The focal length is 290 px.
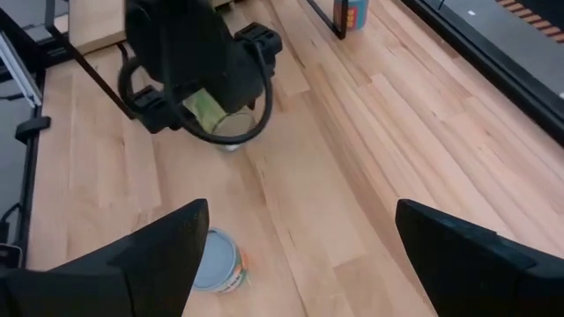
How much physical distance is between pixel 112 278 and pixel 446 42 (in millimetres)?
590

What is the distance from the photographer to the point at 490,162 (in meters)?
0.376

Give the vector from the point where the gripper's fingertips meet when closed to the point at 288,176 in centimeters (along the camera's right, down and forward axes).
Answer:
(0.2, 0.3, 29.1)

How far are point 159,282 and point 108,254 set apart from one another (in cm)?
1.4

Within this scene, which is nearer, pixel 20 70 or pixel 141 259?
pixel 141 259

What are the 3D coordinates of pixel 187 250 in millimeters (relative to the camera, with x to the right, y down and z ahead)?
(-28, 27, 86)

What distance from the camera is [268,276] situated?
1.110ft

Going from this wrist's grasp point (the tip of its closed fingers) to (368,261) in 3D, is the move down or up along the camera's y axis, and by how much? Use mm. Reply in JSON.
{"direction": "down", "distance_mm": 99}

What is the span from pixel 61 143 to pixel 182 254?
533 mm

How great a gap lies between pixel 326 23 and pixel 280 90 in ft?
0.614

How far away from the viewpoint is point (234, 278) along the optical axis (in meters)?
0.310

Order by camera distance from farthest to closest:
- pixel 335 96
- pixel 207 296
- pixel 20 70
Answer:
pixel 20 70 → pixel 335 96 → pixel 207 296

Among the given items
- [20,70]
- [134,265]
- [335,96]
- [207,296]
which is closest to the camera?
[134,265]

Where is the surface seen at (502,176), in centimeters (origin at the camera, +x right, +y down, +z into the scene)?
(28.6, 2.0, 36.4)

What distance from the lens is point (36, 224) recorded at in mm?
412

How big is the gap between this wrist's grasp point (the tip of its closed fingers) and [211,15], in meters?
0.154

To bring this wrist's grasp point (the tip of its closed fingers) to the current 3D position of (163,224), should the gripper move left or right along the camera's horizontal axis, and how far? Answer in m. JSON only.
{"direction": "left", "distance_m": 0.044}

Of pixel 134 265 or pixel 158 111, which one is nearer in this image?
pixel 134 265

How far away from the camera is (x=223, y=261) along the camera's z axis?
299mm

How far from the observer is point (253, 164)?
417 mm

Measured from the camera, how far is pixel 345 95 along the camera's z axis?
461 millimetres

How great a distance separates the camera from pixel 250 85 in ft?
0.888

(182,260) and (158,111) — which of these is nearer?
(182,260)

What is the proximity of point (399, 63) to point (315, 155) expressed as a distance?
228 millimetres

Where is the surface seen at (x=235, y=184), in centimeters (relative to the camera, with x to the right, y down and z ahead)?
(-6.2, 3.3, 40.4)

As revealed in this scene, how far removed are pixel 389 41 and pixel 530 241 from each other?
0.368m

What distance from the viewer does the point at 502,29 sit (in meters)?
1.693
